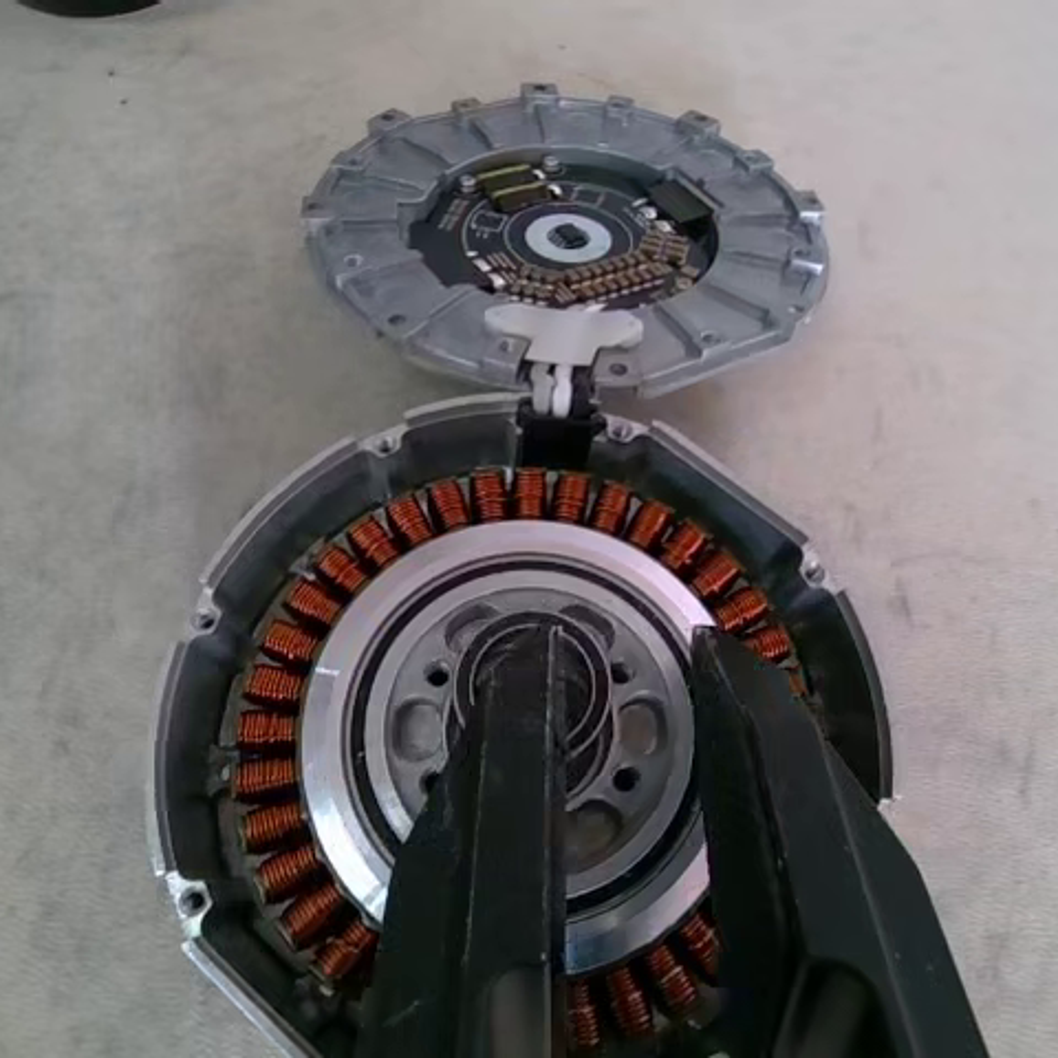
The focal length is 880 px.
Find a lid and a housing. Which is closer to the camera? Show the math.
Lid: at (719, 274), depth ≈ 14.7 cm
Housing: at (217, 662), depth ≈ 11.4 cm
Compare the depths: 11.4 < 14.7
Closer to the camera: housing
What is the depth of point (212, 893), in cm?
10.1
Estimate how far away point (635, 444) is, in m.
0.127
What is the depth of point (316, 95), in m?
0.185
